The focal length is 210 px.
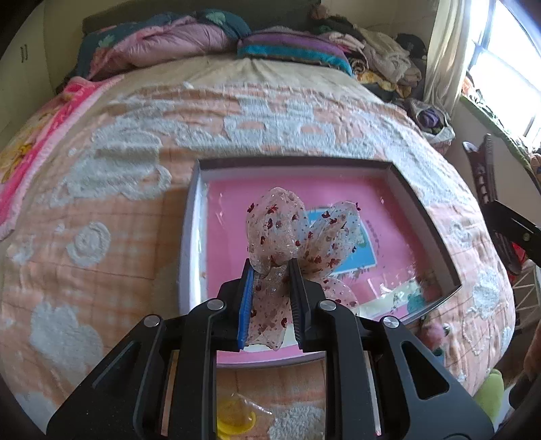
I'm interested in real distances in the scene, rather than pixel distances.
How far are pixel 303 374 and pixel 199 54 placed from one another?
1.273 meters

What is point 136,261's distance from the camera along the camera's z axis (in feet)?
0.611

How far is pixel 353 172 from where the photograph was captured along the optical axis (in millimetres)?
295

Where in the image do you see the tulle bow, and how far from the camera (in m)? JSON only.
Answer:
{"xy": [274, 234], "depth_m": 0.115}

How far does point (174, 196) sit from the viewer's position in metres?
0.247

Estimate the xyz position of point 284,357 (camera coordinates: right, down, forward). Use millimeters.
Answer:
(12, 123, 150)

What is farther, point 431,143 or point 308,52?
point 431,143

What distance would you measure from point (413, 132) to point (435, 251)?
48.3 centimetres

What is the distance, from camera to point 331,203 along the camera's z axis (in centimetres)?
26.5

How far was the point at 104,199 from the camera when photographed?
228 millimetres

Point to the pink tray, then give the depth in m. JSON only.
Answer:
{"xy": [194, 217], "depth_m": 0.211}

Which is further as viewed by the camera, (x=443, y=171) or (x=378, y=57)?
(x=378, y=57)

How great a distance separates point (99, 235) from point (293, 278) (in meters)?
0.242

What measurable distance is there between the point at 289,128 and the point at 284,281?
1.119ft

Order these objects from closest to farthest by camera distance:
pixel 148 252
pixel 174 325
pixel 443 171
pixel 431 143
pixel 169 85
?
pixel 174 325
pixel 148 252
pixel 443 171
pixel 169 85
pixel 431 143

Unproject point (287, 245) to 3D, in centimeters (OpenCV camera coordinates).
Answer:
(1.0, 1.7, 11.7)

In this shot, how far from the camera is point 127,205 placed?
0.227 m

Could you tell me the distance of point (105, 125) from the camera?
34.7cm

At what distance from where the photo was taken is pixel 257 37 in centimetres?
75.1
